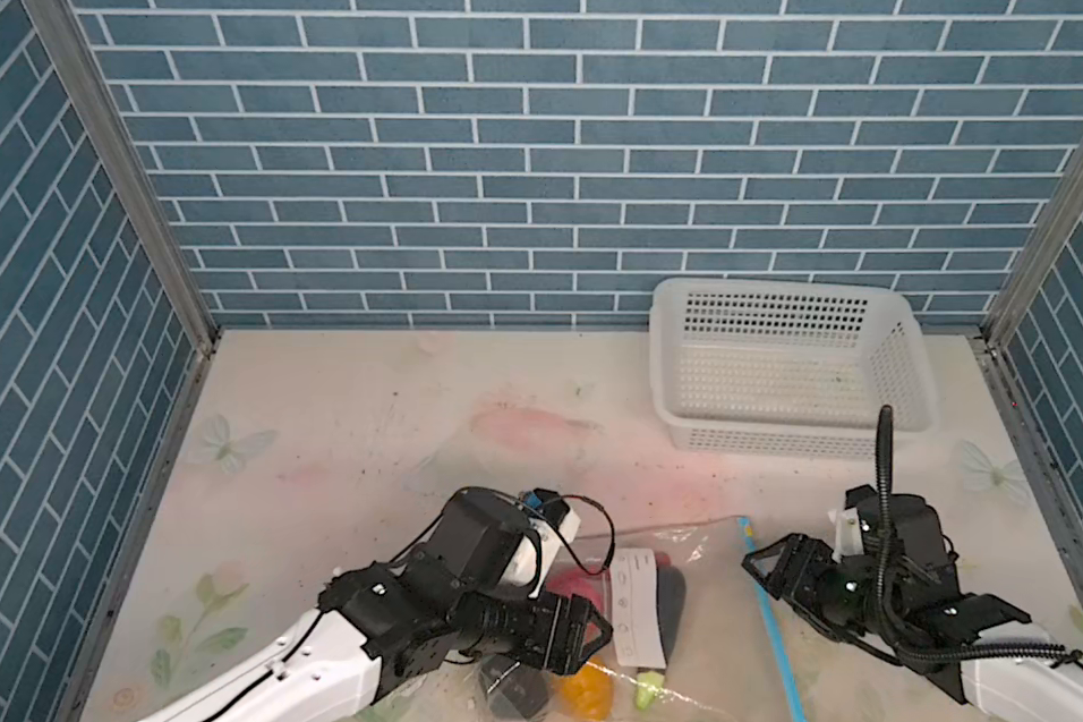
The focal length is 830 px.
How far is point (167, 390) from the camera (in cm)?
118.3
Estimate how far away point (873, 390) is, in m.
1.152
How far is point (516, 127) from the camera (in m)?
1.016
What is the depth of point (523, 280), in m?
1.205
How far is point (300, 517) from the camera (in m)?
1.057
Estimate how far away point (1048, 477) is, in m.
1.143
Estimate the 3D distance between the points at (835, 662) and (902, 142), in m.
0.630
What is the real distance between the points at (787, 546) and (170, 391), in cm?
88.7
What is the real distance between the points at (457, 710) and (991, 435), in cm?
79.2
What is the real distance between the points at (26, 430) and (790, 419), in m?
0.899
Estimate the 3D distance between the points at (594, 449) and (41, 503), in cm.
63.7
